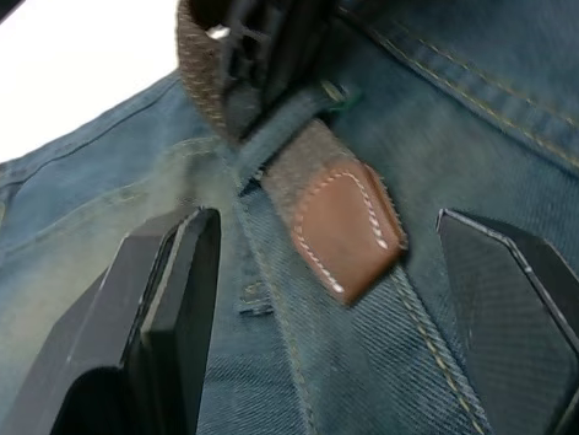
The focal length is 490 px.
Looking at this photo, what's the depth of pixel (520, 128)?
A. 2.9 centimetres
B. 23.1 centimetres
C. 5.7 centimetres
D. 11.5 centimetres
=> D
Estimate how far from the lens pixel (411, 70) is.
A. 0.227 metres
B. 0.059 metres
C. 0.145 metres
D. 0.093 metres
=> C
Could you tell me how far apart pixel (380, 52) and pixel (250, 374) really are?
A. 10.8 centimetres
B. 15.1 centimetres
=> A
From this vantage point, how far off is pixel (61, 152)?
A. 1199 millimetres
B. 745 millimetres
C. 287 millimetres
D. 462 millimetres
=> C
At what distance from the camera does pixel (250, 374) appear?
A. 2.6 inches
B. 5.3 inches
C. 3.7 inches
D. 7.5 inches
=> B
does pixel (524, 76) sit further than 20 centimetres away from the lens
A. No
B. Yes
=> A
